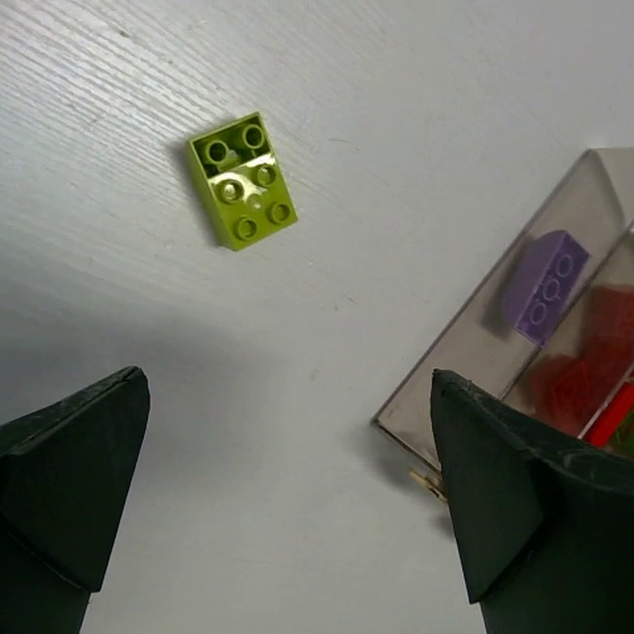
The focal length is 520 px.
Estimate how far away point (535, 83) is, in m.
0.290
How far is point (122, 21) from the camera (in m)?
0.191
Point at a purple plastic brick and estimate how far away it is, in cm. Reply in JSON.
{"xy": [551, 264], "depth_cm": 30.2}
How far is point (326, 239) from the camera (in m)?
0.255
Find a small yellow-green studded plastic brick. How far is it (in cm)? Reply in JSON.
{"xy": [234, 168], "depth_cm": 20.5}
